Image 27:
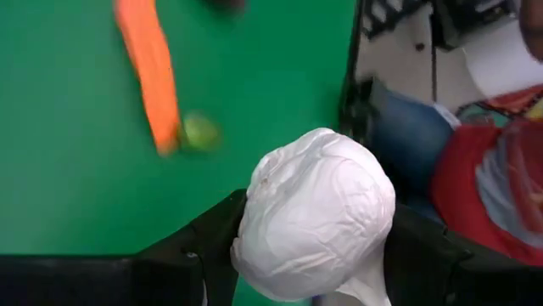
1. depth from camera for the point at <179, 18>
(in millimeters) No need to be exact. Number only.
263
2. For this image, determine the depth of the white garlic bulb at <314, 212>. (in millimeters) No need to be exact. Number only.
76
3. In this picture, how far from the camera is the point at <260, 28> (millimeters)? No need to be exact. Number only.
319
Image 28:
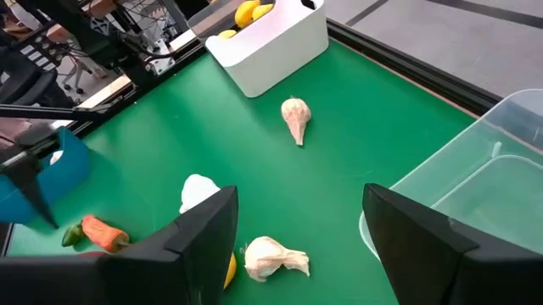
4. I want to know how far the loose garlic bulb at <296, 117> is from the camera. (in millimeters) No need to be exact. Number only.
389
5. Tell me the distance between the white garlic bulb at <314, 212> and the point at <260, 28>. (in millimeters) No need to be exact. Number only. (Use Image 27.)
294
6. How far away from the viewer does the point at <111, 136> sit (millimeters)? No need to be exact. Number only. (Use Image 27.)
213
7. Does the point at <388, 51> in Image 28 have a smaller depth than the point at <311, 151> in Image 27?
No
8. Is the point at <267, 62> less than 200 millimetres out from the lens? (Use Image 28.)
No
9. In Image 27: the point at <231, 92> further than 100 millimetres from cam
Yes
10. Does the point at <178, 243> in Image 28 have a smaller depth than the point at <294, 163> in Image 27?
Yes
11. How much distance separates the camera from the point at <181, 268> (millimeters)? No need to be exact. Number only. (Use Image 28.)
59
